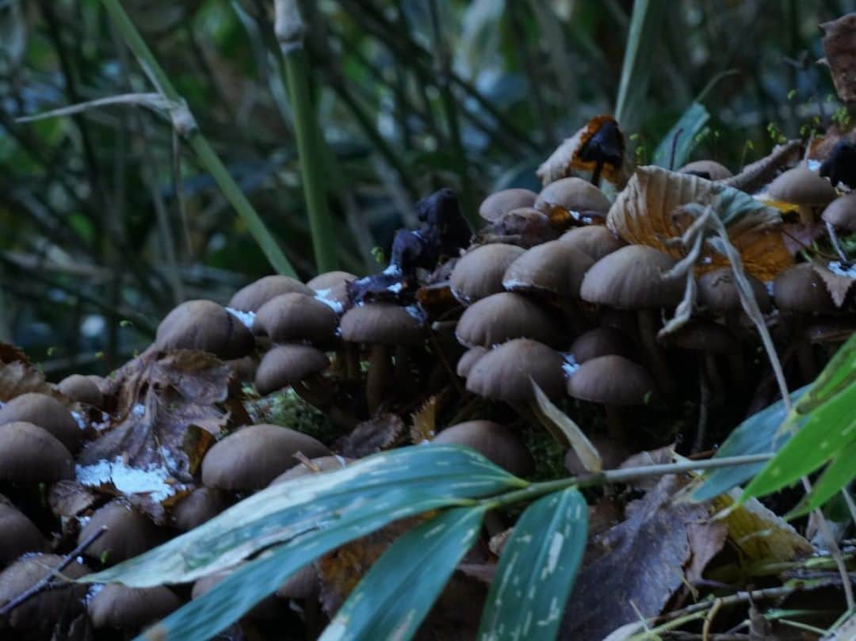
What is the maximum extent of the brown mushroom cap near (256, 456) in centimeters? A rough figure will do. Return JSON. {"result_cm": 4}
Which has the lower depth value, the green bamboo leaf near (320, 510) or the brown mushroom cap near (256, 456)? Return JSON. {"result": "green bamboo leaf"}
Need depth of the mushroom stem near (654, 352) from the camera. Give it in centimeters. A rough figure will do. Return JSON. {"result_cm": 65}
